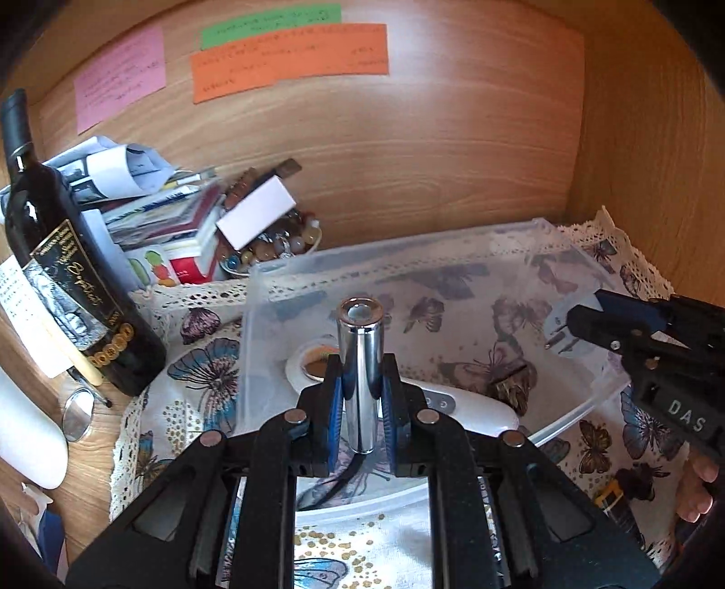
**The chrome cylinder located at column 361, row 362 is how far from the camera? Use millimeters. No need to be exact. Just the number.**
94

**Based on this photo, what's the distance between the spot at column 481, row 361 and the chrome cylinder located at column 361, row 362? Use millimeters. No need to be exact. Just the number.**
138

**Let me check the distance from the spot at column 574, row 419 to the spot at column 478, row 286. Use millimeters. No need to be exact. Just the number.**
187

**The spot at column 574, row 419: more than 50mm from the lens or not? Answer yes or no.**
Yes.

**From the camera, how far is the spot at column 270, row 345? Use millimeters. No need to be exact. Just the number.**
216

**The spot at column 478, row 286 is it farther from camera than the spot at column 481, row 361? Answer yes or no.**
Yes.

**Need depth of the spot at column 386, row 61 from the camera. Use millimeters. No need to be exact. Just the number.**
215

